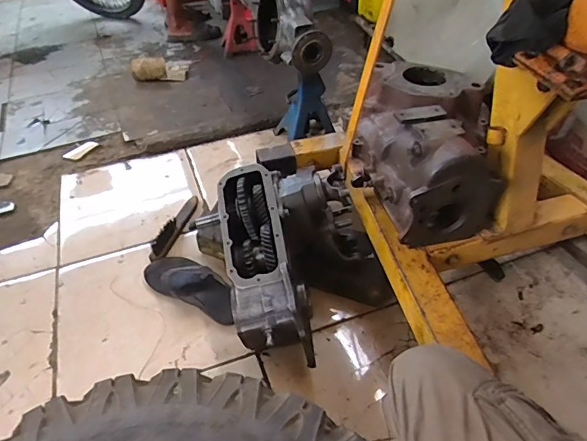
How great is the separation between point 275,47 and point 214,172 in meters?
0.436

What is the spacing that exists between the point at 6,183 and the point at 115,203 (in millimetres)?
364

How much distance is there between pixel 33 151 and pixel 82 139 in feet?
0.515

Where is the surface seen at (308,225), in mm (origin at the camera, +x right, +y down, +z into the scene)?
(31, 9, 933)

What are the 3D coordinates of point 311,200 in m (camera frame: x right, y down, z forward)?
(0.037, -0.044, 0.909)

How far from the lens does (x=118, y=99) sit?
1.579m

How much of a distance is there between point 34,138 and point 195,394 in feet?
3.955

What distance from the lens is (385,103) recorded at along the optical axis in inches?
41.22

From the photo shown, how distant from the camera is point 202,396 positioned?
0.643m

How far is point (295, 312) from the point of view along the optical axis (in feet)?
2.590

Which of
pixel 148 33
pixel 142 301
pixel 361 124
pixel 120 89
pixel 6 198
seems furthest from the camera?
pixel 148 33

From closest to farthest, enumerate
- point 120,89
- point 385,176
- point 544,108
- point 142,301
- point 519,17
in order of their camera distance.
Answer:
point 519,17 < point 544,108 < point 385,176 < point 142,301 < point 120,89

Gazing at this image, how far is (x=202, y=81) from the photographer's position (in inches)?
66.75

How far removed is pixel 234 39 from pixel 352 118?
3.412 ft

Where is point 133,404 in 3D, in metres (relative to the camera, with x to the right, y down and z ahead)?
(-0.229, 0.262, 0.622)

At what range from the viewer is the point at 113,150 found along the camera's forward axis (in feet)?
4.558

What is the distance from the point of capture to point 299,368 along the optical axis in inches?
34.36

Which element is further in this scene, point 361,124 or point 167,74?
point 167,74

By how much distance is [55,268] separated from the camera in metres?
1.056

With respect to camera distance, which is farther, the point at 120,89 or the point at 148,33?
the point at 148,33

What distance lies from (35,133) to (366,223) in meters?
1.187

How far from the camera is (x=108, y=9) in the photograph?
2056 millimetres
